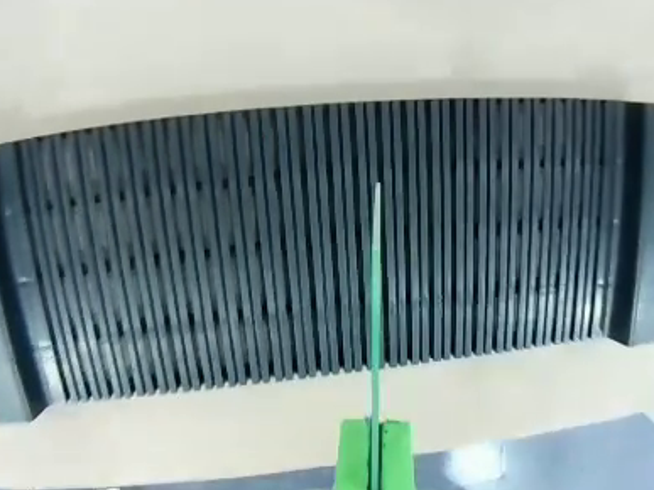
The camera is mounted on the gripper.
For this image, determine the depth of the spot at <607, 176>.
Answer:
Approximately 15.5 in.
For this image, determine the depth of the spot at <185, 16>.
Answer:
Approximately 13.8 in.
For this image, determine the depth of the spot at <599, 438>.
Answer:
Approximately 64.6 in.
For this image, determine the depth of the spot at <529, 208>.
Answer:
Approximately 15.5 in.
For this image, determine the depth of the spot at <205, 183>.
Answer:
Approximately 14.2 in.
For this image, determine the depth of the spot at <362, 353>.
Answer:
Approximately 16.2 in.
